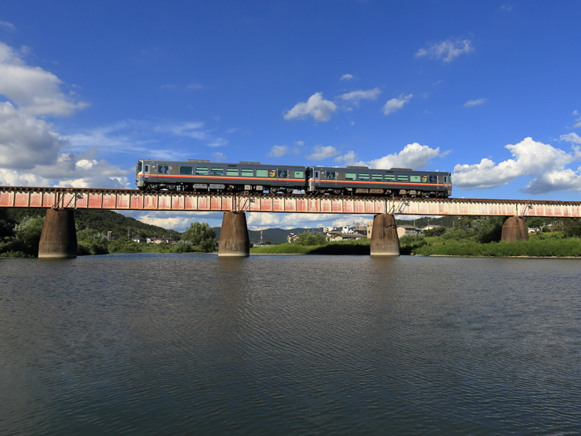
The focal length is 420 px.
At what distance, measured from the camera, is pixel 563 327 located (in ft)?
44.3

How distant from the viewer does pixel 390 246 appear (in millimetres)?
65588

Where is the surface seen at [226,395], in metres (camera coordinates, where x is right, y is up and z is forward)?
(-1.16, -3.21, 7.76)

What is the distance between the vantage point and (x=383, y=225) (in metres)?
64.3

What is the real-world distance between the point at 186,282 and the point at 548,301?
19816 millimetres

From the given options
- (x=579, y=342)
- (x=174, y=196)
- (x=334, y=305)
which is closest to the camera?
(x=579, y=342)

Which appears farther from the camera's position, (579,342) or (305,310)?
(305,310)

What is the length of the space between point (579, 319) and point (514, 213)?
5758cm

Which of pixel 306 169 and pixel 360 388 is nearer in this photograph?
pixel 360 388

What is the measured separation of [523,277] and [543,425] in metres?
26.0

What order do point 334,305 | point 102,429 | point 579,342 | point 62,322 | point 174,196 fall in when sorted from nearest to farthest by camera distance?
1. point 102,429
2. point 579,342
3. point 62,322
4. point 334,305
5. point 174,196

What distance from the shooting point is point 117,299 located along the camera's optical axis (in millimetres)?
19306

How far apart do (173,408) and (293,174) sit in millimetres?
53598

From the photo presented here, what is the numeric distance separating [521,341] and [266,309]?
884 centimetres

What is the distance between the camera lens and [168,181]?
55971mm

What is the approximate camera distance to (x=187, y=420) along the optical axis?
6714mm

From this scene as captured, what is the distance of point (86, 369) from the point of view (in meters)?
9.23

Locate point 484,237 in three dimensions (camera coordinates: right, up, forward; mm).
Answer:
(34814, -3379, 75127)

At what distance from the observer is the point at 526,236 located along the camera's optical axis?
65.8 m

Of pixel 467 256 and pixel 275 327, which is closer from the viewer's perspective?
pixel 275 327

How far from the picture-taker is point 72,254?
58.1 meters

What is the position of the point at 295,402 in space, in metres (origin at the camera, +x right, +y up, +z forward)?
(0.08, -3.21, 7.42)

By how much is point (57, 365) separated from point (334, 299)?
1238 cm
